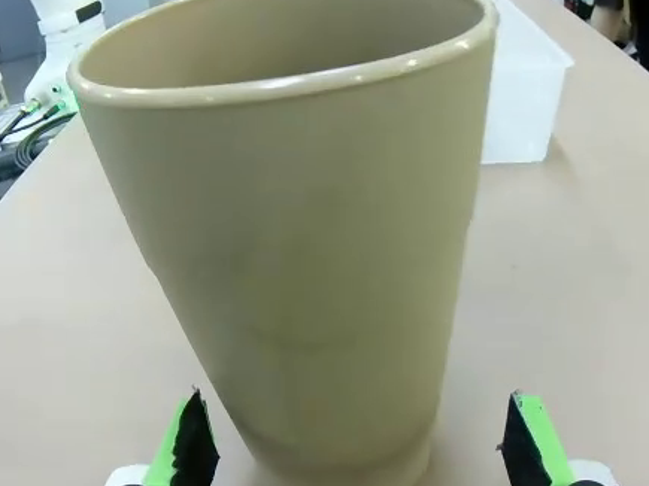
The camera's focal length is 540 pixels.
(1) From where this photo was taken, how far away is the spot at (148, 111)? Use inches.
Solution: 2.9 inches
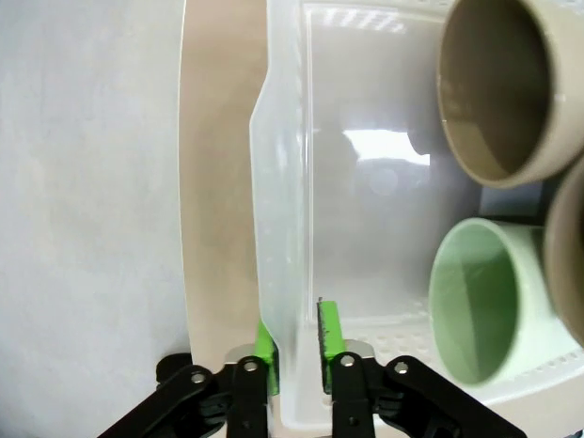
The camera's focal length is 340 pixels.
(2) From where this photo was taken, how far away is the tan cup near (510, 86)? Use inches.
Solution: 5.1 inches
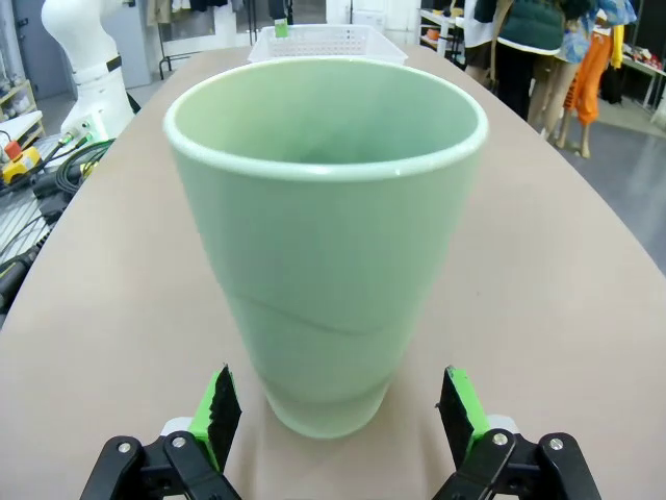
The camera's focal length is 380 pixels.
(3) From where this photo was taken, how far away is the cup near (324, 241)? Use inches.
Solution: 3.0 inches
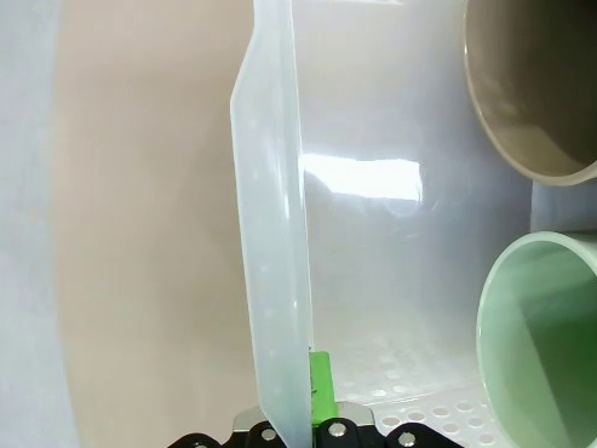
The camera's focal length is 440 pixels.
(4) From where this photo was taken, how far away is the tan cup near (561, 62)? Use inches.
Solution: 5.7 inches
